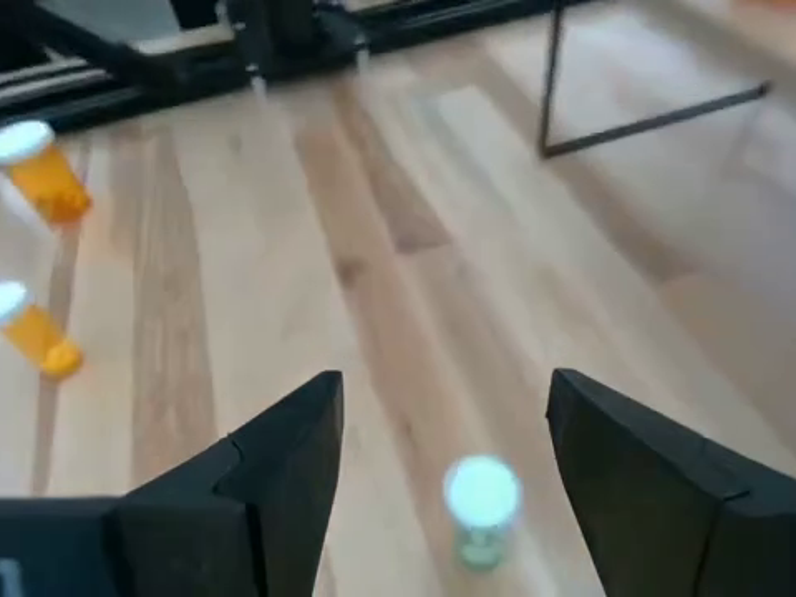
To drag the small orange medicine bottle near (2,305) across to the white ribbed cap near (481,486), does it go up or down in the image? down
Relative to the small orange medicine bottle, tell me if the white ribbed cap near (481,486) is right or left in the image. right
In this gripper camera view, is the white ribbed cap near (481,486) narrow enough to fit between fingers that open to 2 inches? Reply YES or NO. YES
